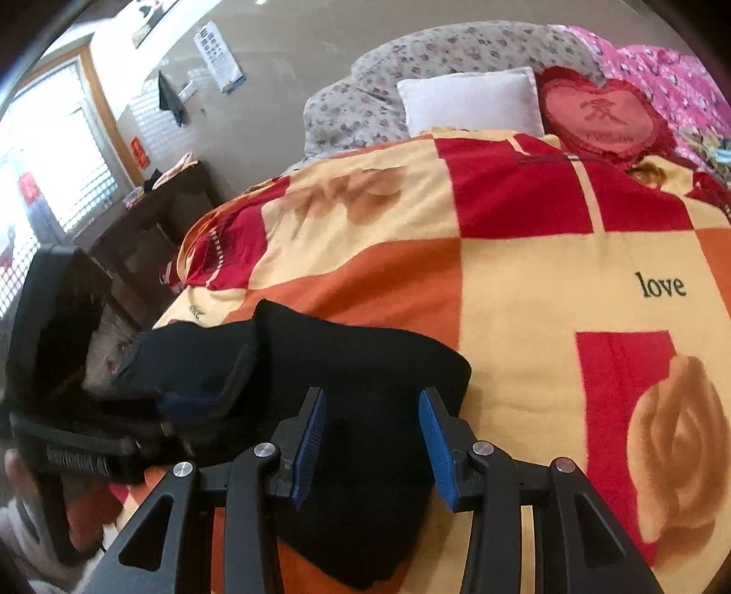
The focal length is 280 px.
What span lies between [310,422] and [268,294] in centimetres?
23.4

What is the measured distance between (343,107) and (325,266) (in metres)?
0.813

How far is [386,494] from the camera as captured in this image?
106 millimetres

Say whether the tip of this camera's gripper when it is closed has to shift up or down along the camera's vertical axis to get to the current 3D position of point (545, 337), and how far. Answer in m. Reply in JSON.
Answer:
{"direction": "up", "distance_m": 0.027}

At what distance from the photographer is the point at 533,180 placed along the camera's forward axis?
199 mm

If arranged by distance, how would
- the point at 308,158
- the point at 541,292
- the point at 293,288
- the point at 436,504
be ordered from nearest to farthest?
the point at 436,504
the point at 541,292
the point at 293,288
the point at 308,158

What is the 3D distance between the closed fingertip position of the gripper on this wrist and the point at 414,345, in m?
0.036

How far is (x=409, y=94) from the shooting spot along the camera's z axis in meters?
0.613

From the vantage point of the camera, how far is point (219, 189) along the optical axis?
1.552 metres

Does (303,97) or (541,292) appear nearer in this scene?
(541,292)

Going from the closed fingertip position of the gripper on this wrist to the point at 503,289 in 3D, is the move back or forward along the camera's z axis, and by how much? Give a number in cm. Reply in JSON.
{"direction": "forward", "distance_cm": 6.5}

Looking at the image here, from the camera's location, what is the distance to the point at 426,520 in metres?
0.112

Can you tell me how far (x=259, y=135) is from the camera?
3.893ft

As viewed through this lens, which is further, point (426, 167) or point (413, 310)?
point (426, 167)

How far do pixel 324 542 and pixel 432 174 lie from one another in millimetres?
295

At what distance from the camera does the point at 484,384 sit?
0.503 ft

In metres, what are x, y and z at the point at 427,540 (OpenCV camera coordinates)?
(0.029, 0.105, 0.104)

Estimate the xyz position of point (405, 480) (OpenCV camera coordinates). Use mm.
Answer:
(17, 70, 110)

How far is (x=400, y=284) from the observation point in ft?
0.755

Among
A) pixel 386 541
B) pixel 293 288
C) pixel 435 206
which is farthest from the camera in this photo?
pixel 293 288

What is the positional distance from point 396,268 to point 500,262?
86 millimetres

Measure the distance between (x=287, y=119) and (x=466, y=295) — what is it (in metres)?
1.397

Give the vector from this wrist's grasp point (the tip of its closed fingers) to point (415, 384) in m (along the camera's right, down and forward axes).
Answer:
(0.022, -0.007, 0.002)

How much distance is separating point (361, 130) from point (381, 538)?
0.976 meters

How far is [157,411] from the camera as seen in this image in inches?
5.70

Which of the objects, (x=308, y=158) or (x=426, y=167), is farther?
(x=308, y=158)

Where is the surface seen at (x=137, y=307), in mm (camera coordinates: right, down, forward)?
(-1852, -121, 1701)
